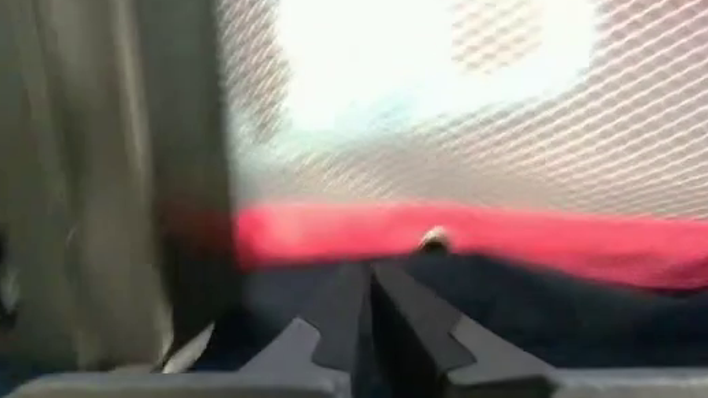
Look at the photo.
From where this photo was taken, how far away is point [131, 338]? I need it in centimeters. 11.6 cm.
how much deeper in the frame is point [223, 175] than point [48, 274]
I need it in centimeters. 2.4 cm.
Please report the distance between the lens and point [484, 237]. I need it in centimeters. 15.8 cm.
